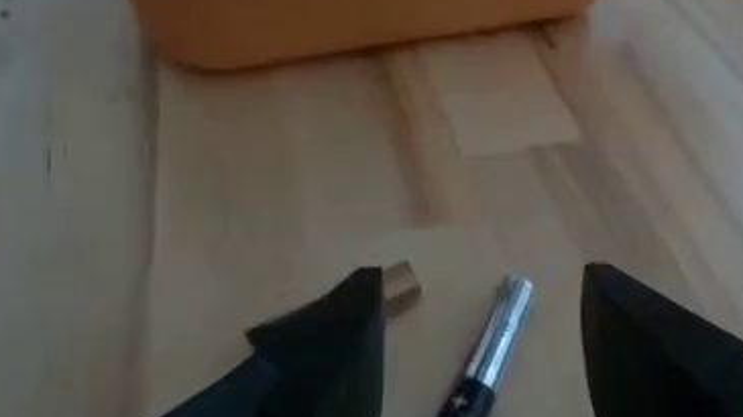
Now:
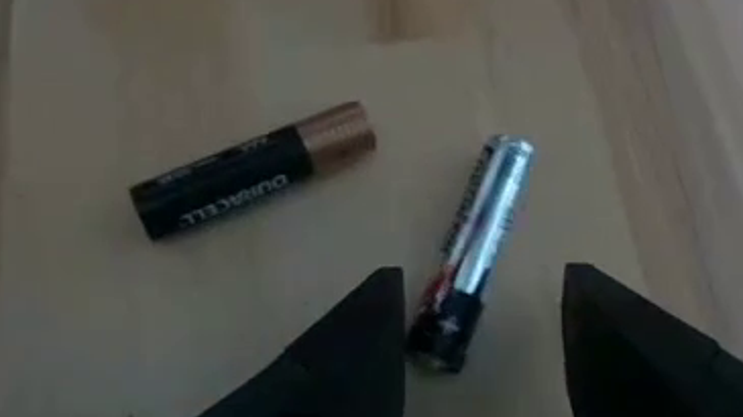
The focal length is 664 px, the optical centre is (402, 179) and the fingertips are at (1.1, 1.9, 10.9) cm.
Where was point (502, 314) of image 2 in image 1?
[514, 409]
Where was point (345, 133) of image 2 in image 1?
[402, 284]
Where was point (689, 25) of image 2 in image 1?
[645, 198]
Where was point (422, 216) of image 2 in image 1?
[454, 343]
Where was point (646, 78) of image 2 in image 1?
[617, 237]
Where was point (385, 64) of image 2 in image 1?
[421, 241]
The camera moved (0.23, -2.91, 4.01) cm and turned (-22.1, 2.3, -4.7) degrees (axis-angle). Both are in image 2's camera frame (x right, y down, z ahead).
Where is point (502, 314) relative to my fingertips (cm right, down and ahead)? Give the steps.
Match in image 1: (514, 409)
Lens distortion: small
Corrected for the turn = (514, 409) rotated by (22.1, -2.3, 4.7) degrees = (473, 151)
Shift in y = 151 - 314 = -163 px
Pixels from centre = 151 - 179 = -28 px
Depth = (focal length · move down - pixels from centre · move ahead) / shift = (664 · (-2.91) - (-28) · 4.01) / (-163) = (-1932.24 - (-112.28)) / (-163) = -1819.96 / (-163) = 11.2 cm
Right of the camera = (x - centre x) · depth / focal length = (502 - 402) · 11.2 / 664 = 1.7 cm
Down from the camera = (y - centre y) · depth / focal length = (314 - 179) · 11.2 / 664 = 2.3 cm
From the fingertips = (right, down, depth) - fingertips = (1.7, 2.3, 11.2) - (1.1, 1.9, 10.9) = (0.6, 0.4, 0.3) cm
Would the fingertips close on that exact spot? yes
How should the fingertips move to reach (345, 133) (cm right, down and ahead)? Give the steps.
Match in image 1: (402, 284)
Lens distortion: small
Corrected for the turn = (402, 284) rotated by (22.1, -2.3, 4.7) degrees = (377, 23)
Shift in y = 23 - 133 = -110 px
Pixels from centre = 23 - 179 = -156 px
Depth = (focal length · move down - pixels from centre · move ahead) / shift = (664 · (-2.91) - (-156) · 4.01) / (-110) = (-1932.24 - (-625.56)) / (-110) = -1306.68 / (-110) = 11.9 cm
Right of the camera = (x - centre x) · depth / focal length = (345 - 402) · 11.9 / 664 = -1.0 cm
Down from the camera = (y - centre y) · depth / focal length = (133 - 179) · 11.9 / 664 = -0.8 cm
From the fingertips = (right, down, depth) - fingertips = (-1.0, -0.8, 11.9) - (1.1, 1.9, 10.9) = (-2.1, -2.7, 1.0) cm
Would the fingertips close on that exact spot? no
